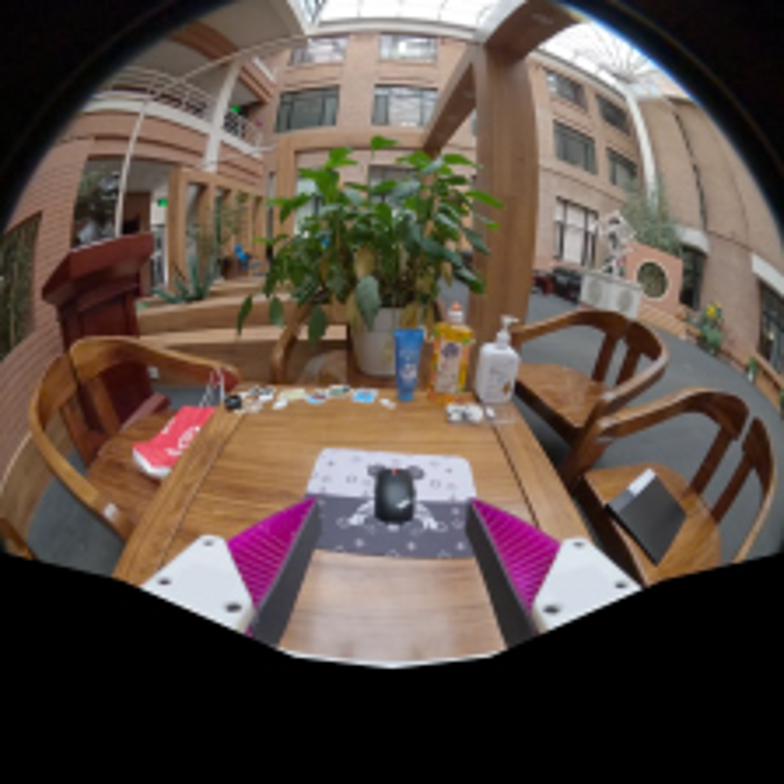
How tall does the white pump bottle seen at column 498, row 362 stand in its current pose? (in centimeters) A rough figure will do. 17 cm.
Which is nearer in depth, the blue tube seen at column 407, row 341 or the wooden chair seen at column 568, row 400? The blue tube.
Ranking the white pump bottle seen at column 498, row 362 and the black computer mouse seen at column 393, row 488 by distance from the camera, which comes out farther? The white pump bottle.
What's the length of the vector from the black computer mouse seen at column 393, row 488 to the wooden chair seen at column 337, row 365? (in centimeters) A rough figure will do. 100 cm.
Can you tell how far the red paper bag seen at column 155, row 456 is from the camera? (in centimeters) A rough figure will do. 59 cm.
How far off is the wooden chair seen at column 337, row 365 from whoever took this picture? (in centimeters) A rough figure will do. 135 cm.
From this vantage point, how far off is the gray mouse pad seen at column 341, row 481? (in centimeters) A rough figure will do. 46 cm.
